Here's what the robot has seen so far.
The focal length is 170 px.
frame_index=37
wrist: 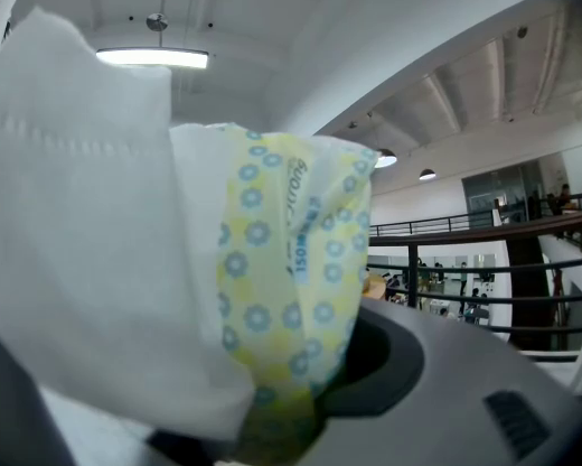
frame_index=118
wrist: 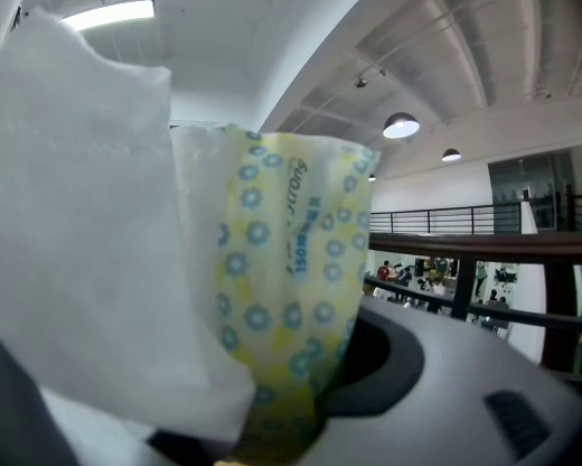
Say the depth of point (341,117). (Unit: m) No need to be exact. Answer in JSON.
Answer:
{"result_m": 3.3}
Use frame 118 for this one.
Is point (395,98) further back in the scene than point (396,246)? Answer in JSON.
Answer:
{"result": true}
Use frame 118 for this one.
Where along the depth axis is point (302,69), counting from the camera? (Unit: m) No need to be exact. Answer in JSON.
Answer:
{"result_m": 0.8}
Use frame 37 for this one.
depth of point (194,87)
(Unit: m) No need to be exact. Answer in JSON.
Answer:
{"result_m": 1.8}
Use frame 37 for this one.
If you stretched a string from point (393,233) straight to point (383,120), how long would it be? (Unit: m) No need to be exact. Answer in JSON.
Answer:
{"result_m": 4.2}
